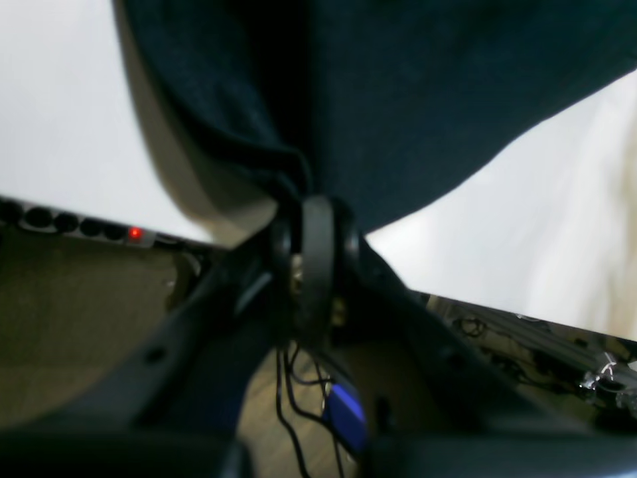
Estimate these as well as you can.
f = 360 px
the surface at x=241, y=238 vs the surface at x=7, y=145, which is further away
the surface at x=241, y=238
the surface at x=203, y=153 vs the surface at x=28, y=137, which is further away
the surface at x=203, y=153
Along the viewing direction, how far away is the surface at x=121, y=38? In cm, please.
9.9cm
